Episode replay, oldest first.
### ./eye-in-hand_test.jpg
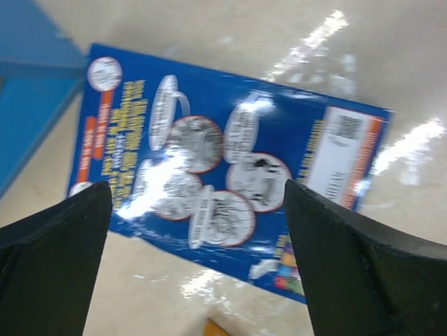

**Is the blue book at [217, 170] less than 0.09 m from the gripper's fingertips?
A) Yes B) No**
A)

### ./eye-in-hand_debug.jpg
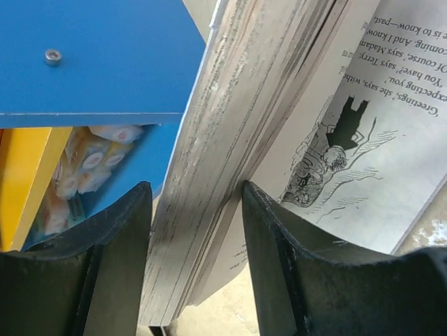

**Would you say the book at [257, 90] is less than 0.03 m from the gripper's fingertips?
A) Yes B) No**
B)

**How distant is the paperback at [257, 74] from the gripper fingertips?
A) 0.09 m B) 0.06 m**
B)

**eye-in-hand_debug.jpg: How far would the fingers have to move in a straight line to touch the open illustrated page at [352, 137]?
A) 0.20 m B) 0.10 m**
B)

